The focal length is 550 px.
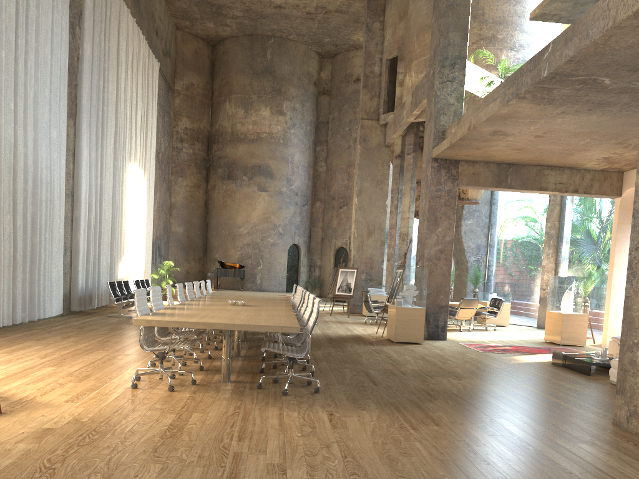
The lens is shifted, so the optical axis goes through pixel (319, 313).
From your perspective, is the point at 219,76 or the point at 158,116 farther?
the point at 219,76

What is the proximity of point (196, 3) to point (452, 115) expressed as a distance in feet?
48.7

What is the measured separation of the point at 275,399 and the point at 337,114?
2259 centimetres

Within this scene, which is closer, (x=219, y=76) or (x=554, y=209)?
(x=554, y=209)

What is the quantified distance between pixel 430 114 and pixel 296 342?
289 inches

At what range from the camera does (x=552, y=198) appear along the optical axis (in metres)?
16.3

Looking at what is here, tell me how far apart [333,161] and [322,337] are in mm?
16666

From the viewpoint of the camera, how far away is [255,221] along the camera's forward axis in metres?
24.6

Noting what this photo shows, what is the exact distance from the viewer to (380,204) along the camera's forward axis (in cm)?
1849

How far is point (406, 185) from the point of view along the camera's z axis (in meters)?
17.7

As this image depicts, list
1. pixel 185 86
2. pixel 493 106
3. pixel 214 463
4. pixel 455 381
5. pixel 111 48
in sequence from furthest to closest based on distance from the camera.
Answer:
pixel 185 86 → pixel 111 48 → pixel 493 106 → pixel 455 381 → pixel 214 463

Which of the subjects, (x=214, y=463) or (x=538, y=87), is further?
(x=538, y=87)

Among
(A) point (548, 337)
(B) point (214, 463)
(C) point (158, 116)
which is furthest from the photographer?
(C) point (158, 116)

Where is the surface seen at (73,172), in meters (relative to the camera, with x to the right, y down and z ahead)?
(-5.76, -3.31, 12.87)

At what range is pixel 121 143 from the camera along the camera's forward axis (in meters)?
16.0

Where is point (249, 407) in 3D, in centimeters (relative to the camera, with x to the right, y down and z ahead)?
(-65, 88, 515)

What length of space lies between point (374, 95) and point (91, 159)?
9.53m

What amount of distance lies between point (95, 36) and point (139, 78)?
420 centimetres

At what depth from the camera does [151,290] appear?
6.51 meters

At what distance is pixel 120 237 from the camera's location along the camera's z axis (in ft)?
53.5

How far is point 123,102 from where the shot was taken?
15.9m

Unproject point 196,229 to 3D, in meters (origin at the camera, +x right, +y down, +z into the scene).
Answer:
(-5.70, -3.93, 25.51)

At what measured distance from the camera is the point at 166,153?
23166 millimetres
